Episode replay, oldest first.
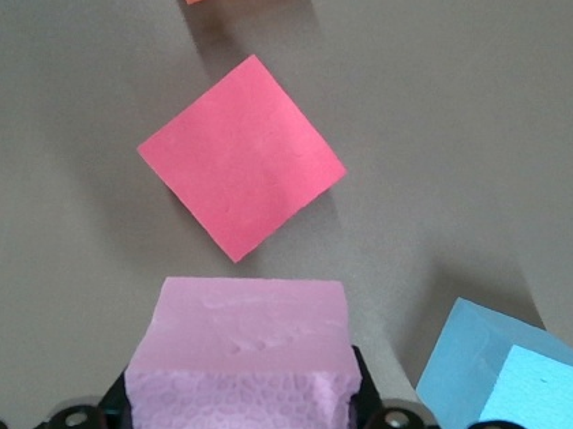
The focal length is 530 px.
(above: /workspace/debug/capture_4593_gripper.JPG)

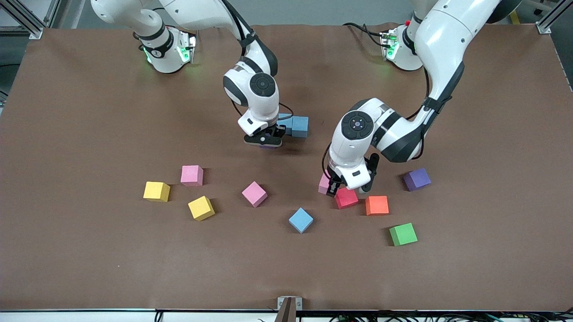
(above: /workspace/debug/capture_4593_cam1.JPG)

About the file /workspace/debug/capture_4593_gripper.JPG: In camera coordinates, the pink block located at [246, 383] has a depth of 12.4 cm.
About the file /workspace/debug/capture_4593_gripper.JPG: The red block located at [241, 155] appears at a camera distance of 20.8 cm.
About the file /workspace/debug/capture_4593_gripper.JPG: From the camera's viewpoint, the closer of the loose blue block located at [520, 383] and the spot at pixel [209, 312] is the spot at pixel [209, 312].
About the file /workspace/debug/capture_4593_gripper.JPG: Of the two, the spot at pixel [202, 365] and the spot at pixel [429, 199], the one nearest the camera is the spot at pixel [202, 365].
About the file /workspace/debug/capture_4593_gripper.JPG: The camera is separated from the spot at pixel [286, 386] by 12.5 cm.
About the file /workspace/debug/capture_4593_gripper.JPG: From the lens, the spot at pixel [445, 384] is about 27.5 cm away.
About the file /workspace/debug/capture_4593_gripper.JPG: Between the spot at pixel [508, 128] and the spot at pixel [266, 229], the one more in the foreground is the spot at pixel [266, 229].
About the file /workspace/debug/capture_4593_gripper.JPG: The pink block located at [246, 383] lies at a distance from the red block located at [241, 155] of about 10.5 cm.
